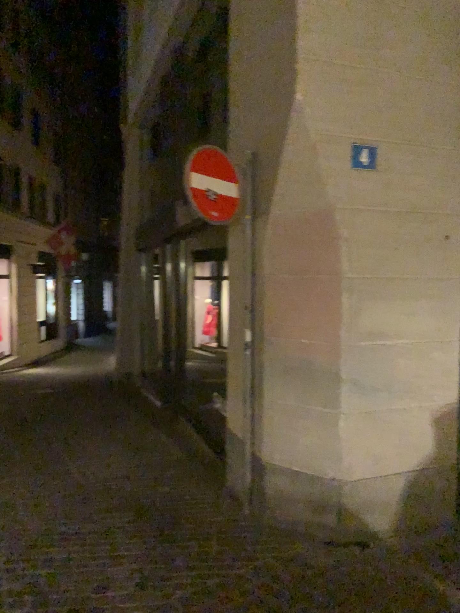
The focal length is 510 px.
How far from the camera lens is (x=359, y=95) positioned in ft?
10.8

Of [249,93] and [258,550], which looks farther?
[249,93]

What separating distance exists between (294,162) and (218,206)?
62cm

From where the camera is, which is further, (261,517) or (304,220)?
(261,517)

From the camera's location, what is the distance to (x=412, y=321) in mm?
3465

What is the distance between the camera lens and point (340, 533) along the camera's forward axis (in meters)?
3.37

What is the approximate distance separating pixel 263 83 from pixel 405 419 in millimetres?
2485

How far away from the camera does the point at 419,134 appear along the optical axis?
3434 millimetres

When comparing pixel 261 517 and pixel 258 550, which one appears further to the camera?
pixel 261 517

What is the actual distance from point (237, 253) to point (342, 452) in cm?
154

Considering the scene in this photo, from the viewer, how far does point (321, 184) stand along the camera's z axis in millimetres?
3285

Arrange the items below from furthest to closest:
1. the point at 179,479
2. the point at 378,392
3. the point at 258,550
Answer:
the point at 179,479 > the point at 378,392 > the point at 258,550

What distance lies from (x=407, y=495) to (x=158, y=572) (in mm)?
1789

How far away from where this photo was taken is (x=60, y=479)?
4629mm

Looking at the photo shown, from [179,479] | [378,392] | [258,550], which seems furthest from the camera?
[179,479]

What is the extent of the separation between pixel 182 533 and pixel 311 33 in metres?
3.28

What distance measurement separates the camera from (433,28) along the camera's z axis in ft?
11.4

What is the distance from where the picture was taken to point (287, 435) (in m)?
3.52

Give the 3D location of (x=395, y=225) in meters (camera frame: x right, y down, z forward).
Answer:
(1.11, -0.50, 3.41)

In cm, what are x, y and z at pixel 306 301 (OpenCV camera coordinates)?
(52, 1, 341)

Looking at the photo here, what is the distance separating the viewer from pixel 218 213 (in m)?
3.58

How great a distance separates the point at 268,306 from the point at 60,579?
6.77ft

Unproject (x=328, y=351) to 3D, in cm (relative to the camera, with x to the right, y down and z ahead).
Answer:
(65, 34, 335)
